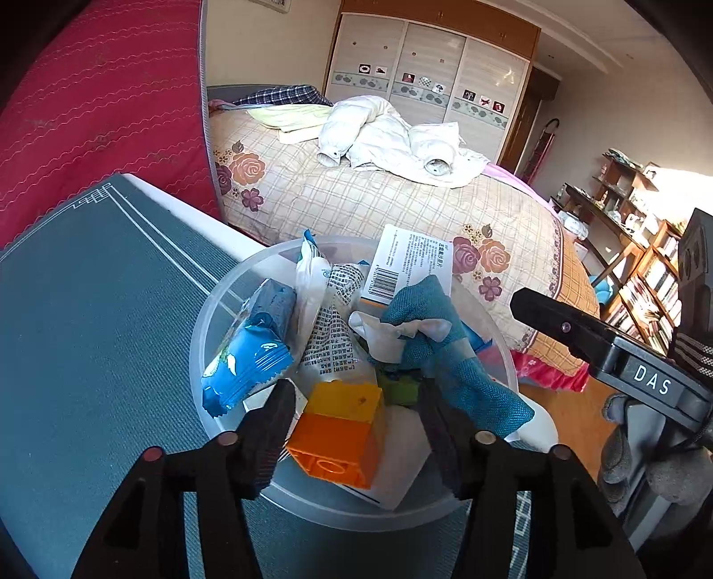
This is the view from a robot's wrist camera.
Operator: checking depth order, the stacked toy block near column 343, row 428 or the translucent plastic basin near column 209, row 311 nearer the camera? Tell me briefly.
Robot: The stacked toy block is closer.
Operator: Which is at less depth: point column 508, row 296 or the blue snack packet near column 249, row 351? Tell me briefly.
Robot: The blue snack packet near column 249, row 351.
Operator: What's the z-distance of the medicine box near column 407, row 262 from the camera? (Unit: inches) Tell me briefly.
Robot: 8.1 inches or so.
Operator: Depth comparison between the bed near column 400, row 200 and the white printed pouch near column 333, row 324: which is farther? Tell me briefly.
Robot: The farther one is the bed.
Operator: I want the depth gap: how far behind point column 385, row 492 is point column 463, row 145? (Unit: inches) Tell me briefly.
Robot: My estimate is 33.1 inches.
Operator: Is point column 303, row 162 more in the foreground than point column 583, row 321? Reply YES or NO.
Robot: NO
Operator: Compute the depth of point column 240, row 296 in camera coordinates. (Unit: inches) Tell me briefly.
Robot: About 7.3 inches from the camera.
